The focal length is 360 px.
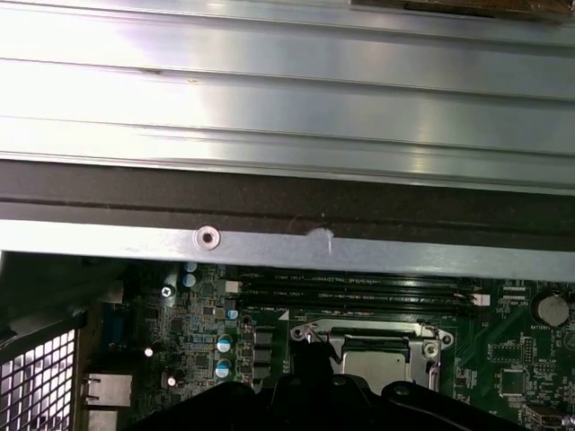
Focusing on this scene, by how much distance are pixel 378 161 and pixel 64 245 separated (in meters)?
0.223

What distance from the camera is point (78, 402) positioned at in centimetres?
18.2

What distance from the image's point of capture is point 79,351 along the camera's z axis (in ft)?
0.594

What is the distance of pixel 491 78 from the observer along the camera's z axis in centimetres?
25.4

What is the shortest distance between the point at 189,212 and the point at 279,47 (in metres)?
0.216

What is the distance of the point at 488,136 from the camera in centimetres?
25.6

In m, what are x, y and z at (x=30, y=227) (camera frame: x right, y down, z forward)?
(-0.052, 0.001, 0.071)

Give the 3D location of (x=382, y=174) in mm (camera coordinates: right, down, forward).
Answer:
(68, -33, 254)

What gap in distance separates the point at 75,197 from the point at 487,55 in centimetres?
28.6

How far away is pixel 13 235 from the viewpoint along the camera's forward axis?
7.1cm

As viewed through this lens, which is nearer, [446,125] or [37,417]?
[37,417]

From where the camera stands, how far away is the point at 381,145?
0.256 meters

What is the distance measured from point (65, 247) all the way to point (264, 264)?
4.1cm

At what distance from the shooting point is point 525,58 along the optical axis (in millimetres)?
255

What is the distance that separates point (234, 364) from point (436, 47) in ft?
0.844

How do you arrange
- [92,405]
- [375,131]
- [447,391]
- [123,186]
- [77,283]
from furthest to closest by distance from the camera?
[375,131]
[447,391]
[92,405]
[77,283]
[123,186]

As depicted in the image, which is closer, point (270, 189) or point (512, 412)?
point (270, 189)

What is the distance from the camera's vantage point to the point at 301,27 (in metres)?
0.251

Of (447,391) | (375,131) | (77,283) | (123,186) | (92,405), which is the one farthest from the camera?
(375,131)

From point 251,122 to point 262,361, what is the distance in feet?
0.526

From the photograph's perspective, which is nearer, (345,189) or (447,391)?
(345,189)

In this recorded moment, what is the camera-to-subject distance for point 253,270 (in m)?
0.218

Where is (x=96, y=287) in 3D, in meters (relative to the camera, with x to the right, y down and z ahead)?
(-0.085, 0.030, 0.158)
